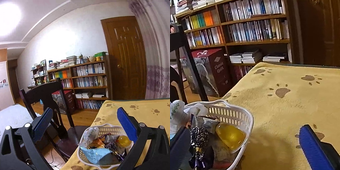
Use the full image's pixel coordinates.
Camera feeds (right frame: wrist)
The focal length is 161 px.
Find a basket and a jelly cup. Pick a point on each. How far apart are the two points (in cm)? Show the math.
Basket: at (230, 113), depth ≈ 32.0 cm
Jelly cup: at (230, 134), depth ≈ 24.1 cm
Offset in the image plane ≈ 2.0 cm
Depth offset = 32.0 - 24.1 = 7.9 cm
Straight-line distance = sqrt(offset in the image plane^2 + depth offset^2) = sqrt(2.0^2 + 7.9^2) = 8.1 cm
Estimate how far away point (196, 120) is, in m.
0.25
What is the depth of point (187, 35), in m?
2.28
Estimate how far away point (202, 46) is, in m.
2.20
